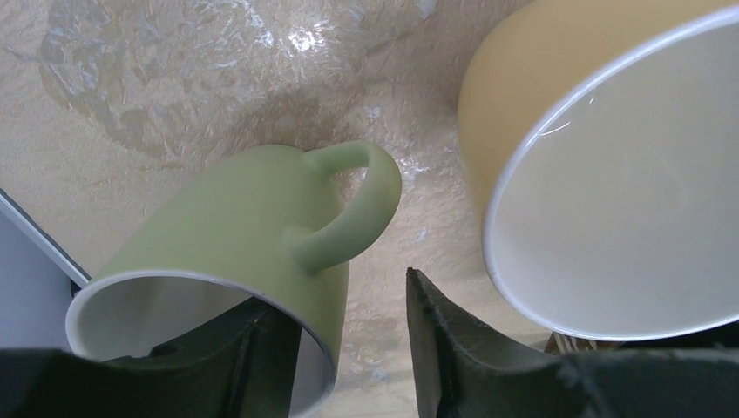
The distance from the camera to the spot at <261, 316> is 9cm.
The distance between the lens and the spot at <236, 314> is 9cm.
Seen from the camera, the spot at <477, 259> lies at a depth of 22cm.
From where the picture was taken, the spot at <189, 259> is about 10cm away.
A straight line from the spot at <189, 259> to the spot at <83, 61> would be 13cm long.
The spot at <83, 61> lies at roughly 16cm from the camera.
